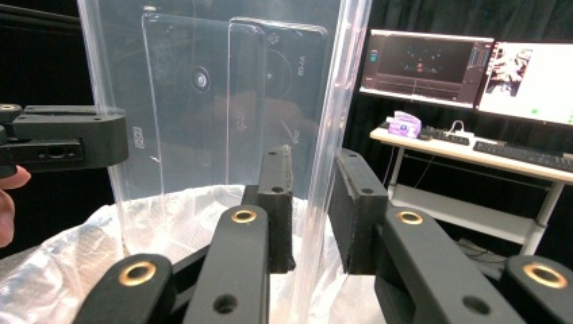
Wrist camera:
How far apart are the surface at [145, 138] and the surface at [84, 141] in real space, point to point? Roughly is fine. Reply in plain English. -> The real-world distance between the surface at [145, 138] and the surface at [84, 141] is approximately 4 cm.
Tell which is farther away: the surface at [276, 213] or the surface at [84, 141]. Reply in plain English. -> Of the surface at [276, 213] and the surface at [84, 141], the one with the larger depth is the surface at [84, 141].
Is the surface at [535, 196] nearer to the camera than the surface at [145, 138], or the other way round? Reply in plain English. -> The surface at [145, 138] and the surface at [535, 196] differ in depth, and the closer of them is the surface at [145, 138].
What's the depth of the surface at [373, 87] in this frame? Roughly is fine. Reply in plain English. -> Seen from the camera, the surface at [373, 87] lies at a depth of 170 cm.
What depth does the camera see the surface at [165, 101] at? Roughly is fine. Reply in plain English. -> The surface at [165, 101] has a depth from the camera of 16 cm.
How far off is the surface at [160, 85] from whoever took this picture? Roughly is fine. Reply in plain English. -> Relative to the camera, the surface at [160, 85] sits at a depth of 15 cm.
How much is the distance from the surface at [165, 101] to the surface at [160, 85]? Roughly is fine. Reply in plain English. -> Measured point to point, the surface at [165, 101] and the surface at [160, 85] are 1 cm apart.
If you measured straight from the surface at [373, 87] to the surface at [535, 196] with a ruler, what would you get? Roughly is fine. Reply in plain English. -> Straight-line distance, the surface at [373, 87] to the surface at [535, 196]: 109 cm.
